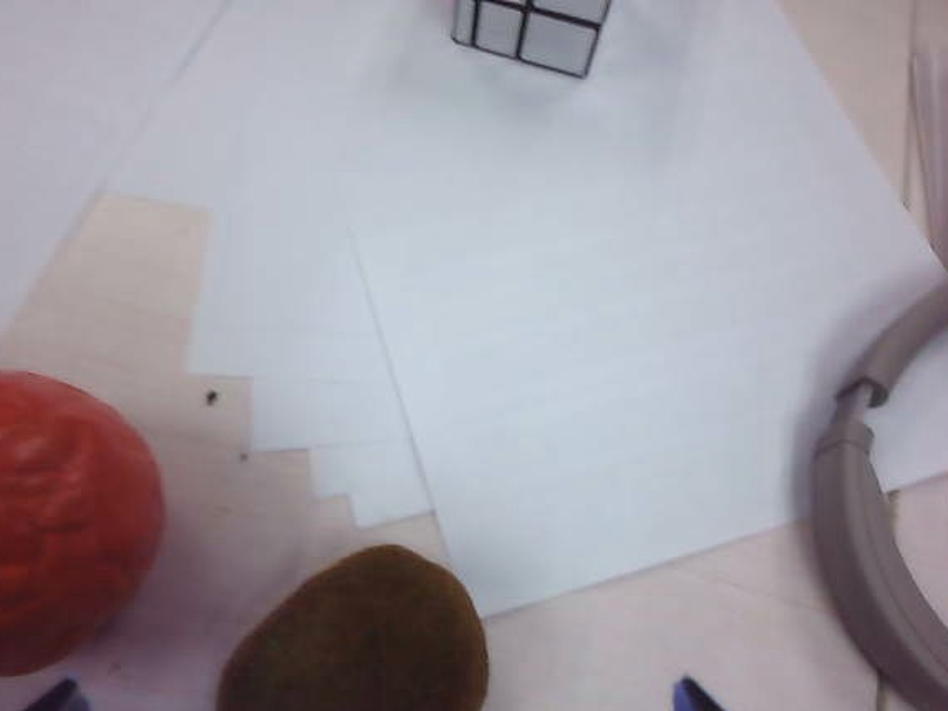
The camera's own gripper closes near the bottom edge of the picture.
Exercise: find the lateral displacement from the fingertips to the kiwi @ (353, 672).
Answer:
1.4 cm left
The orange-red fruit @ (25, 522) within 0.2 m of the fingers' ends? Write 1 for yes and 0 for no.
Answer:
1
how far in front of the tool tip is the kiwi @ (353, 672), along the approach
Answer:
5.4 cm
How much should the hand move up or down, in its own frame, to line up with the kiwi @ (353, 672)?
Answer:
6.6 cm down
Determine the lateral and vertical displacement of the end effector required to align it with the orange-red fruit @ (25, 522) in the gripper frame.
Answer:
8.4 cm left, 2.7 cm down
